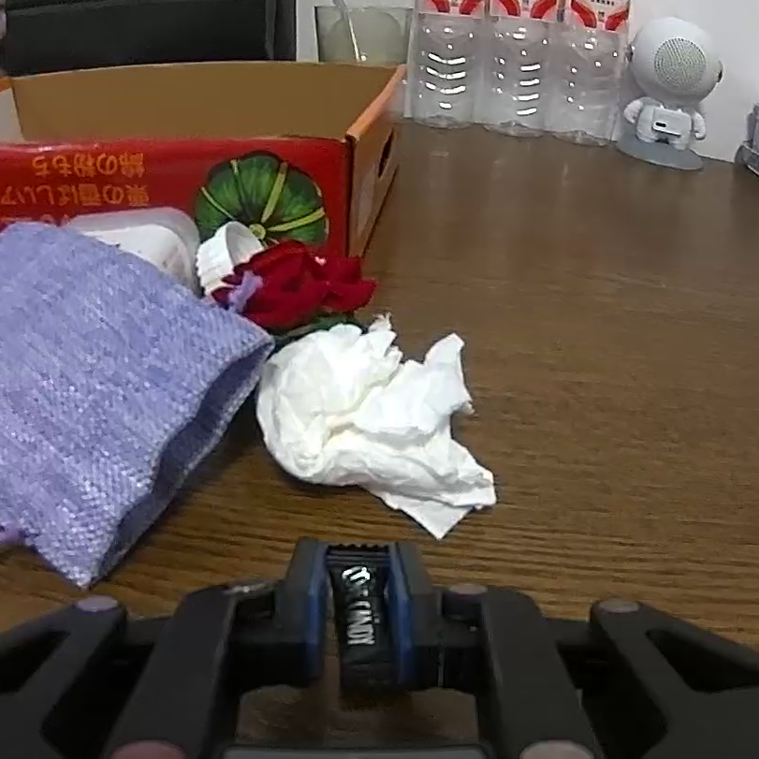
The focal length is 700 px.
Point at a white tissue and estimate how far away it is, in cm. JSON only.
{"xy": [344, 411], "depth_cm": 19.7}
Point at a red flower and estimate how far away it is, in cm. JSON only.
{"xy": [303, 284], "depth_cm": 22.2}
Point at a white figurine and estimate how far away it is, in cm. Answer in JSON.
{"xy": [672, 56], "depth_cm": 49.8}
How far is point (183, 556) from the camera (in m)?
0.183
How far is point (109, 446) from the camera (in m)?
0.171
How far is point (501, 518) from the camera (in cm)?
19.8
